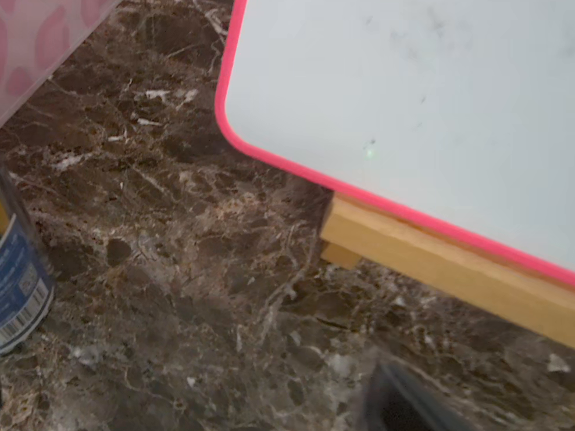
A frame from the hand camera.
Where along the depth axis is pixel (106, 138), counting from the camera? It's roughly 0.265 metres from the lens.
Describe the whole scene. A white board with a bright pink rim sits with a light wooden piece along its lower edge, over a brown marbled surface. At the left is part of a container with a blue label and a barcode, and a pink patterned item is in the upper left corner. A blurry dark shape, probably part of the gripper, shows at the bottom.
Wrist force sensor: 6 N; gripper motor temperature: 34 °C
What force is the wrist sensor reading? 6 N
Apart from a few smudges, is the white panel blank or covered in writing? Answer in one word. Blank
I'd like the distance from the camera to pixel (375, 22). The camera is 0.171 metres from pixel (375, 22).
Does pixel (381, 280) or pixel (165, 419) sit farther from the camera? Pixel (381, 280) is the farther one.
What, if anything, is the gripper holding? Nothing
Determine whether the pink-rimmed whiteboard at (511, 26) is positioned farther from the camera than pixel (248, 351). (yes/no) no
